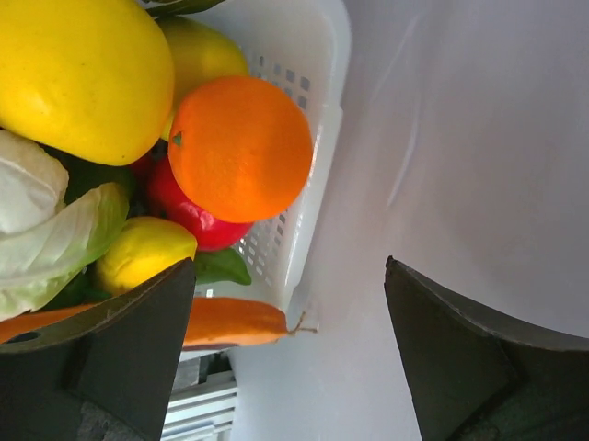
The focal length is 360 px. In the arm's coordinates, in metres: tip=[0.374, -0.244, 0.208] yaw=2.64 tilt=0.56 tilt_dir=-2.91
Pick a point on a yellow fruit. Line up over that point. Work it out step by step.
Yellow fruit: at (150, 243)
Where the gripper would land: (251, 224)
Offset right in the picture ≈ -0.050 m
Offset up in the picture ≈ -0.016 m
Picture right, in the arm's axes = (cos(yaw), sin(yaw)) = (cos(2.64), sin(2.64)) = (-0.877, 0.481)
Picture up, in the arm's axes = (-sin(yaw), cos(yaw)) = (-0.481, -0.877)
Move = offset right · picture right + offset up · picture up = -0.050 · (-0.877, 0.481) + (-0.016) · (-0.481, -0.877) = (0.052, -0.010) m
New position = tip + move = (0.374, -0.244) + (0.052, -0.010) = (0.426, -0.254) m
Length of the move = √(0.052² + (-0.010)²) = 0.053 m
Lined up to begin with (within 0.02 m)? 0.053 ≥ 0.02, so no
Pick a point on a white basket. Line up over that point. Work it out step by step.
White basket: at (293, 41)
Where the gripper would land: (251, 224)
Offset right in the picture ≈ 0.038 m
Offset up in the picture ≈ 0.082 m
Picture right, in the arm's axes = (cos(yaw), sin(yaw)) = (cos(2.64), sin(2.64)) = (-0.877, 0.481)
Picture up, in the arm's axes = (-sin(yaw), cos(yaw)) = (-0.481, -0.877)
Move = offset right · picture right + offset up · picture up = 0.038 · (-0.877, 0.481) + 0.082 · (-0.481, -0.877) = (-0.073, -0.054) m
New position = tip + move = (0.374, -0.244) + (-0.073, -0.054) = (0.301, -0.298) m
Length of the move = √((-0.073)² + (-0.054)²) = 0.091 m
Lined up to begin with (within 0.02 m)? 0.091 ≥ 0.02, so no
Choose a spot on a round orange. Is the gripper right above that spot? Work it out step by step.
Round orange: at (240, 146)
Where the gripper would land: (251, 224)
Offset right in the picture ≈ -0.003 m
Offset up in the picture ≈ 0.041 m
Picture right, in the arm's axes = (cos(yaw), sin(yaw)) = (cos(2.64), sin(2.64)) = (-0.877, 0.481)
Picture up, in the arm's axes = (-sin(yaw), cos(yaw)) = (-0.481, -0.877)
Move = offset right · picture right + offset up · picture up = -0.003 · (-0.877, 0.481) + 0.041 · (-0.481, -0.877) = (-0.017, -0.037) m
New position = tip + move = (0.374, -0.244) + (-0.017, -0.037) = (0.357, -0.281) m
Length of the move = √((-0.017)² + (-0.037)²) = 0.041 m
Lined up (within 0.02 m)? 0.041 ≥ 0.02, so no
